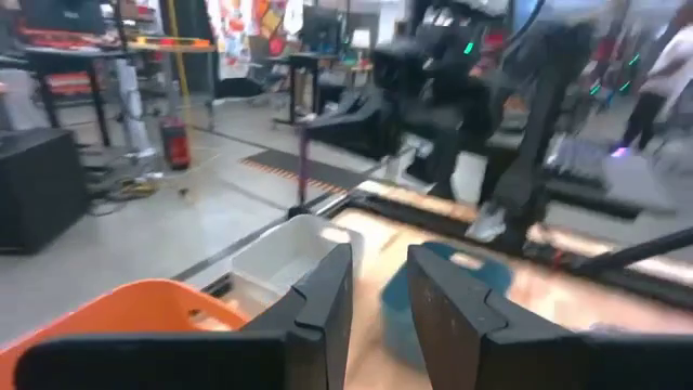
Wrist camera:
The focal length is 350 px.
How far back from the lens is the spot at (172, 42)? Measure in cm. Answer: 373.3
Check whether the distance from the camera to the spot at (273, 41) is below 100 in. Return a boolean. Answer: false
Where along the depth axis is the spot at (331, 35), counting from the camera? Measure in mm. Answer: 4276
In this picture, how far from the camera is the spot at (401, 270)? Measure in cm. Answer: 49.1
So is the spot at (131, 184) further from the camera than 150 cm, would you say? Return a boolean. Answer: true
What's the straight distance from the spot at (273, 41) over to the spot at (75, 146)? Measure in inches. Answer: 159.1
